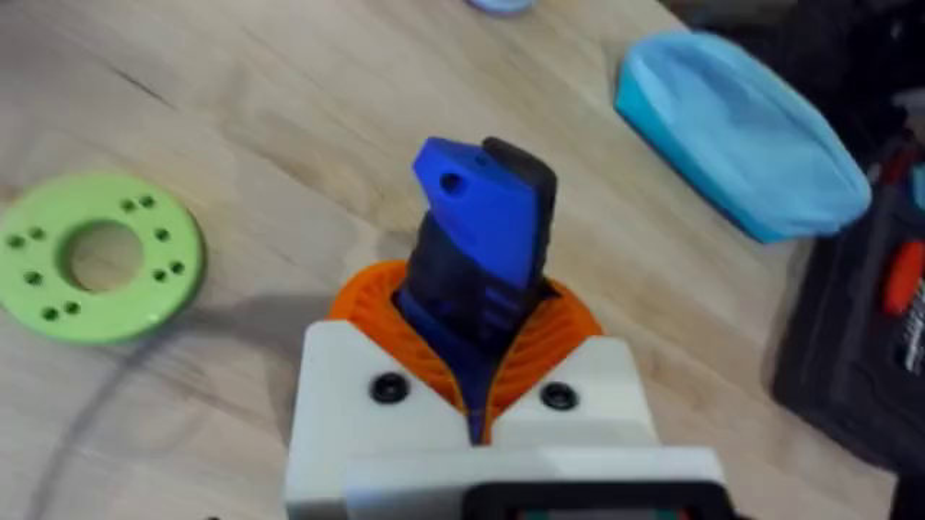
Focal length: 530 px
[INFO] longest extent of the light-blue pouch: 23.1 cm
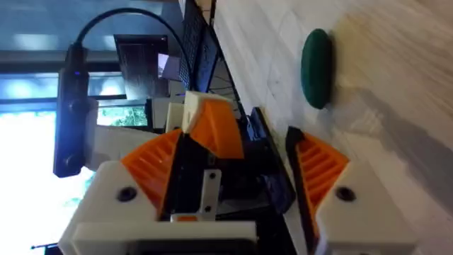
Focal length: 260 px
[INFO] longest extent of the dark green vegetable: 9.0 cm
